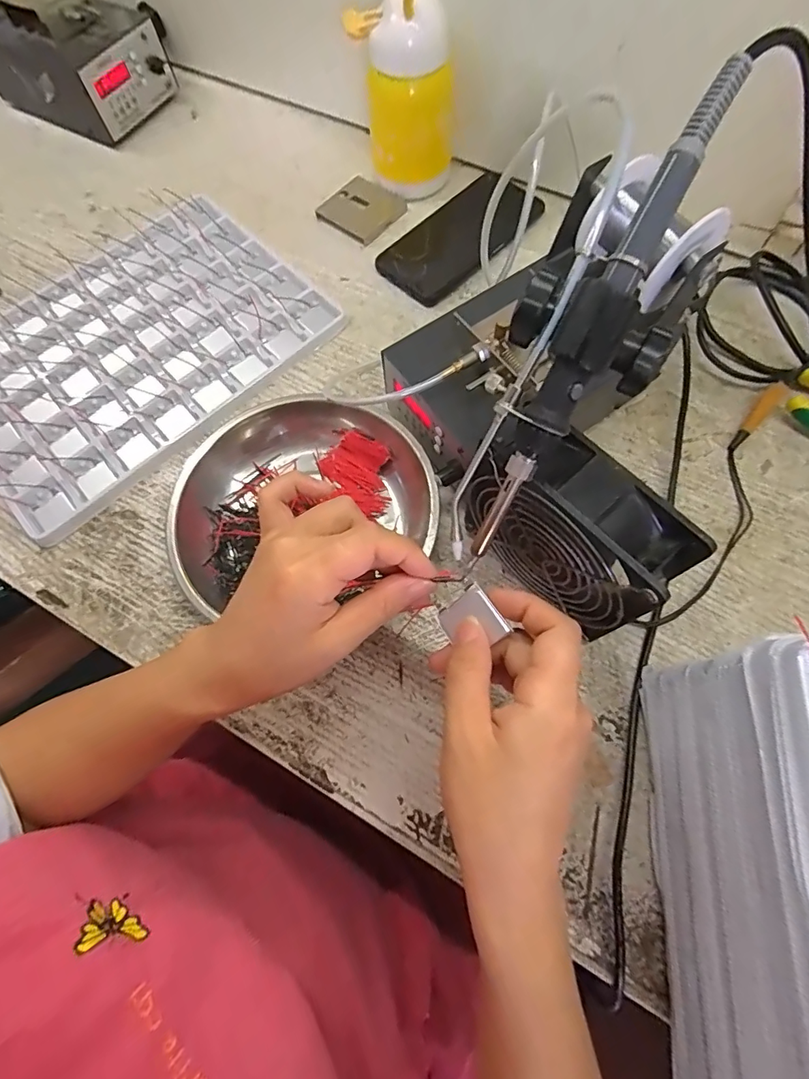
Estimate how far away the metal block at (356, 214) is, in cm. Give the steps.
Endpoints: (315, 213), (407, 206)
Physical span ≈ 9.2 cm
Span in the image = √((407 − 315)² + (213 − 206)²) = 92 px
Focal length ≈ 490 px
Depth = focal length × physical span / span in the image = 490 × 9.2 / 92 = 49.0 cm
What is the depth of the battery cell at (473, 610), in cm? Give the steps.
Endpoints: (455, 598), (493, 645)
Physical span ≈ 3.0 cm
Span in the image = √((493 − 455)² + (645 − 598)²) = 60 px
Depth = focal length × physical span / span in the image = 490 × 3.0 / 60 = 24.5 cm
